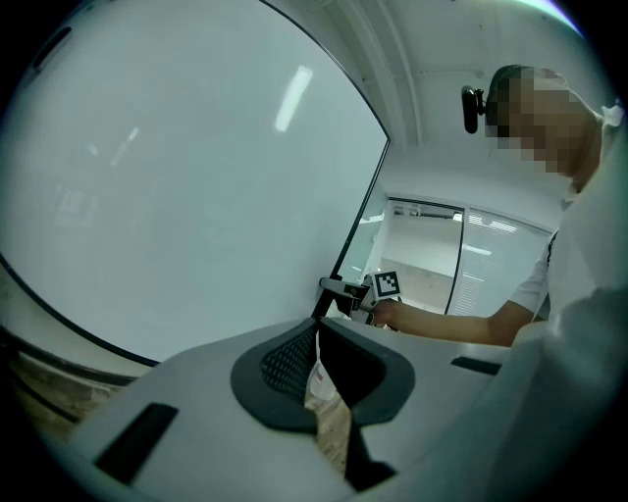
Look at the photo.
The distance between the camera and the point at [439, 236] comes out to 2.6 m.
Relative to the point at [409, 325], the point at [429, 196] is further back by 1.0 m.
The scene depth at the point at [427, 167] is 1.4 m.
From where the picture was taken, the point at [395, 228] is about 3.2 m away.
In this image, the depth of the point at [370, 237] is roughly 1.5 m.
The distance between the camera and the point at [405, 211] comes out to 3.0 m.
